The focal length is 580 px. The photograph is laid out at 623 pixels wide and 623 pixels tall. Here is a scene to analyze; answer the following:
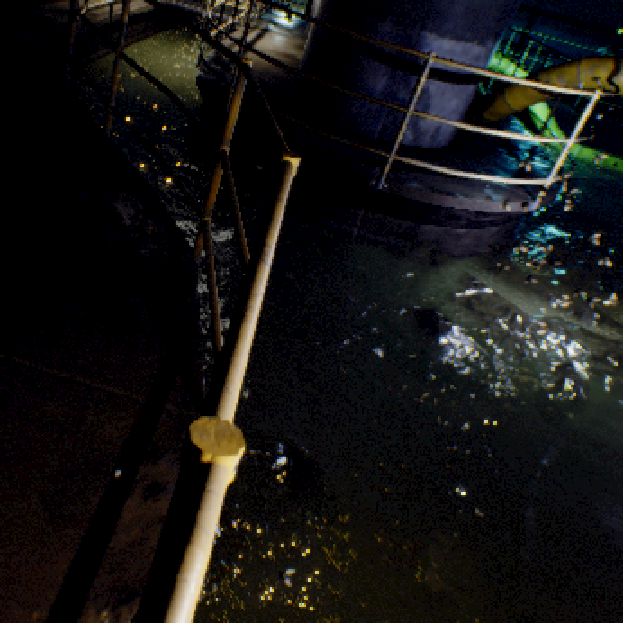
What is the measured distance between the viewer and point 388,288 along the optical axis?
5831 millimetres

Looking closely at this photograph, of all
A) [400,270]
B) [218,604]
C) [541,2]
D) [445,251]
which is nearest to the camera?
[218,604]

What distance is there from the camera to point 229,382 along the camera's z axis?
3.15 ft

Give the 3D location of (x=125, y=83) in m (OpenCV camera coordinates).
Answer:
(-3.13, -3.83, 8.87)

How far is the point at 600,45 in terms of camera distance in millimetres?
13779

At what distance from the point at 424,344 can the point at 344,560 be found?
6.95 ft

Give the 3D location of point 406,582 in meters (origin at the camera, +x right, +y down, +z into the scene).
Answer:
(0.47, 1.42, 3.52)

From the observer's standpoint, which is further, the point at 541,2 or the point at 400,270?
the point at 541,2

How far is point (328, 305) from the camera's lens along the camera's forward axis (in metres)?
5.12

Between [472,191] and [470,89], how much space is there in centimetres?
164

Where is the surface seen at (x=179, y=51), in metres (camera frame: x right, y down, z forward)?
(-2.91, -5.75, 11.71)

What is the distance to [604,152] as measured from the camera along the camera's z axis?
45.8 feet

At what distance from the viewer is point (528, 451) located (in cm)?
477

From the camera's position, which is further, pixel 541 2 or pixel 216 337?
pixel 541 2

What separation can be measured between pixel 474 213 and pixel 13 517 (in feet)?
17.3

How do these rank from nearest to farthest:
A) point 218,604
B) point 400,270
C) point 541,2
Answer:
point 218,604 → point 400,270 → point 541,2

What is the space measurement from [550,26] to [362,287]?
11357 mm

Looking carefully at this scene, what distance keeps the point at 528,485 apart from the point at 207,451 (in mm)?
3880

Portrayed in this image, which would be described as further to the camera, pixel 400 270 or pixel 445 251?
pixel 445 251

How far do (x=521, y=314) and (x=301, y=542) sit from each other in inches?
132

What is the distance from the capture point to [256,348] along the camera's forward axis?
462 centimetres

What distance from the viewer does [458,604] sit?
139 inches

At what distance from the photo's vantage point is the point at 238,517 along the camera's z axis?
3239 millimetres
